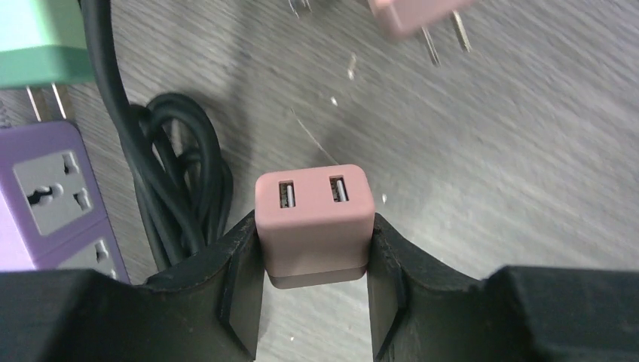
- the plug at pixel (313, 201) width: 3.8 cm
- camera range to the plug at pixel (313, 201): 11.0 cm
